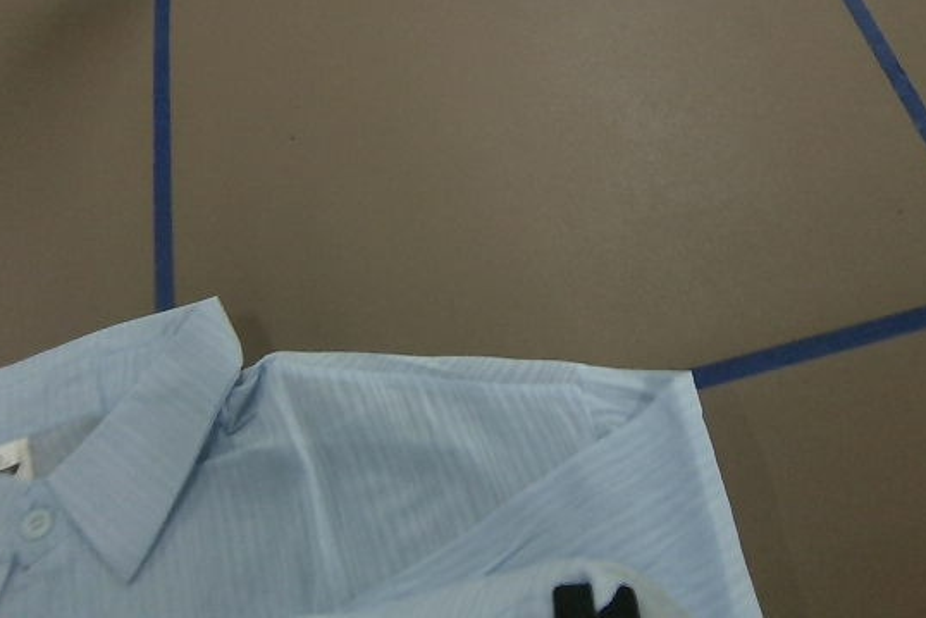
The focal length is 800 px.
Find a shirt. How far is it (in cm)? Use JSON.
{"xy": [295, 484], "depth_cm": 34.9}
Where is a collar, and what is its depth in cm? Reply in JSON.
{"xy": [154, 376], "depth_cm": 37.6}
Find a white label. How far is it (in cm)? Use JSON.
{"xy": [12, 458], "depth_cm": 36.6}
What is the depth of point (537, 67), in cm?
44.8
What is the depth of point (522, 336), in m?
0.37
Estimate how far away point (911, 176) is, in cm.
39.3
